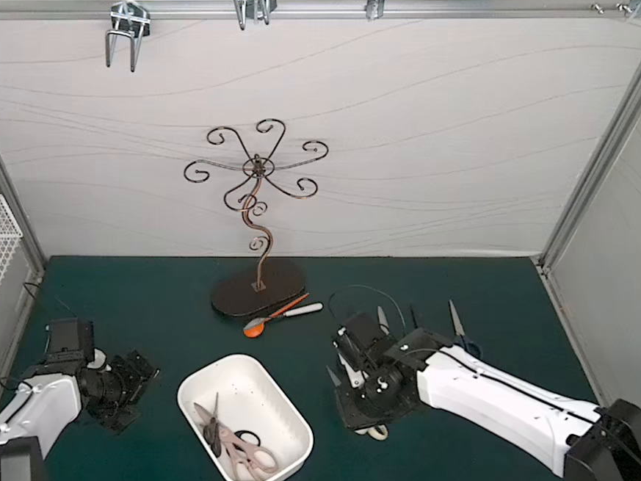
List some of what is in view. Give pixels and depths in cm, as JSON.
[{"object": "blue handled scissors", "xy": [459, 328], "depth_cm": 111.5}, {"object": "orange spoon", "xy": [253, 328], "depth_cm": 110.8}, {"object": "bronze jewelry tree stand", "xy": [266, 288], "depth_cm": 116.5}]
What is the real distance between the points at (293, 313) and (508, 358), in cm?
44.1
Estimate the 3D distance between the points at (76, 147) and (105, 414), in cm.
53.3
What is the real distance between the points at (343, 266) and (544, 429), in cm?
76.4
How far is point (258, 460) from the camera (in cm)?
92.2
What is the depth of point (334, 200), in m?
1.180
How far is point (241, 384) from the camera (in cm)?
102.5
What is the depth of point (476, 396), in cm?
56.0
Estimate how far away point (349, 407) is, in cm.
79.1
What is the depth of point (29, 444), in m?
0.477
